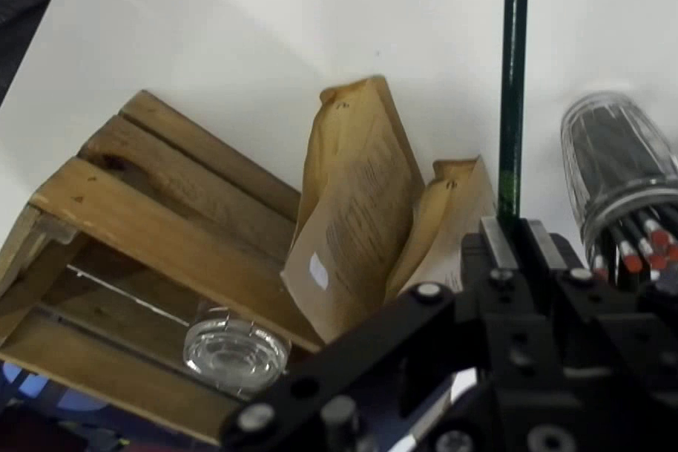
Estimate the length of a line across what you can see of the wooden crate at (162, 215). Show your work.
Actual size ≈ 25.6 cm
Edges: (93, 395), (249, 161)
Apparent size = sqrt((249 - 93)^2 + (395 - 161)^2) = 281 px
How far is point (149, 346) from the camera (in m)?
0.511
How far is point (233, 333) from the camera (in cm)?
45.6
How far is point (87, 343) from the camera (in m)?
0.474
